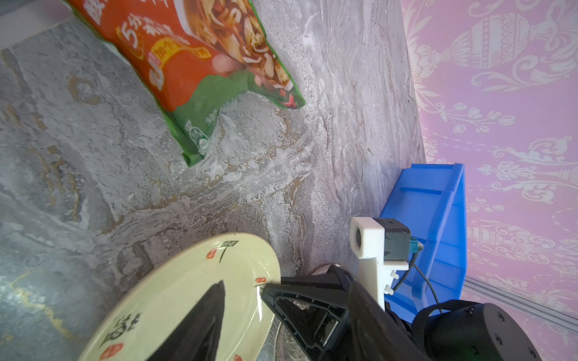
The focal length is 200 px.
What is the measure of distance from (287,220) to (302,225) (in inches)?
1.01

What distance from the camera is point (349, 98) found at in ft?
0.916

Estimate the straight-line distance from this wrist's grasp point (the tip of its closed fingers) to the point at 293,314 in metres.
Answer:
0.134

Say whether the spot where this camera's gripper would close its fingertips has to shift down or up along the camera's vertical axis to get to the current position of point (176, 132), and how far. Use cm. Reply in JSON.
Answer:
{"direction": "up", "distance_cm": 7.1}

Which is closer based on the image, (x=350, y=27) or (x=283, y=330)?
(x=283, y=330)

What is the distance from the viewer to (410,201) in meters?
0.360

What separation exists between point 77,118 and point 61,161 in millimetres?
24

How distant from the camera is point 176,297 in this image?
0.146m

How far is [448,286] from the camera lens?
1.723ft

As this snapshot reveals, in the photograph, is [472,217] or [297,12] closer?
[297,12]

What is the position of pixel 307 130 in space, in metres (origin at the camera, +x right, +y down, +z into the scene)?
(0.024, -0.050, 0.234)

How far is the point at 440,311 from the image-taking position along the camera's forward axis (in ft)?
0.709

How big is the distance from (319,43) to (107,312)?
0.291 meters

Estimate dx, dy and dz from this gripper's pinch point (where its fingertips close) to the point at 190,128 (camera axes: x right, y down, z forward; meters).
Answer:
(-0.044, -0.072, 0.001)

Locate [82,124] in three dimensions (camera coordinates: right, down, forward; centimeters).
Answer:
(-11.7, -2.8, 11.6)

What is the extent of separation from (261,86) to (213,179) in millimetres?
88

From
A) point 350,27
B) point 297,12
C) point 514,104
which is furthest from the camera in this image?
point 514,104

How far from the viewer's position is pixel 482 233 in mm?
637

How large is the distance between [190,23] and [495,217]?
0.810 m

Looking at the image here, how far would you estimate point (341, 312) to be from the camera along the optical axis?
18.5cm

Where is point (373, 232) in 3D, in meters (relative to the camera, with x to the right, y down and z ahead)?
(0.078, 0.046, 0.183)

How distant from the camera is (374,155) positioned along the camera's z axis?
0.342m

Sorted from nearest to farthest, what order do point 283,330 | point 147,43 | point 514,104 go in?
point 147,43 → point 283,330 → point 514,104

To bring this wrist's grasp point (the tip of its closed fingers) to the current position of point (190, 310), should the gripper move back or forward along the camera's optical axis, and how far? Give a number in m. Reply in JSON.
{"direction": "back", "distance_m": 0.019}

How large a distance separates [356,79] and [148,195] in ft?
0.921

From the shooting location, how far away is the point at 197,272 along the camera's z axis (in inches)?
6.02
